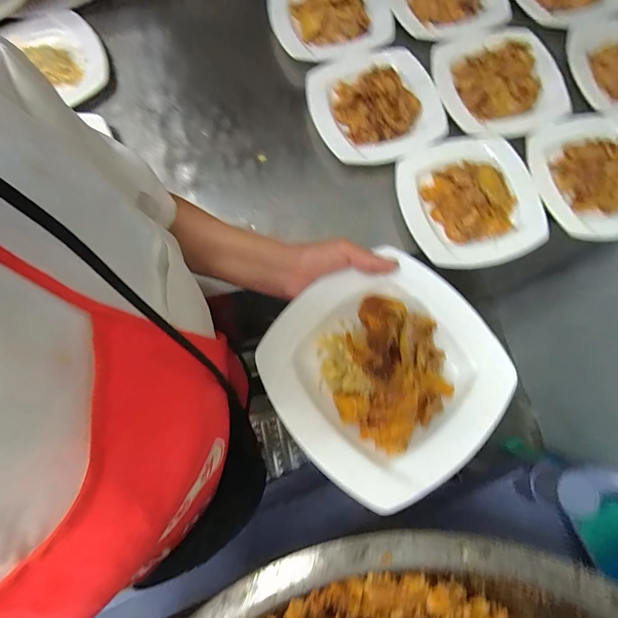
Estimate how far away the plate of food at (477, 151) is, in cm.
54.5
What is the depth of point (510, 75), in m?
0.558
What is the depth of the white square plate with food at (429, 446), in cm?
33.3
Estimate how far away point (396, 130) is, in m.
0.539
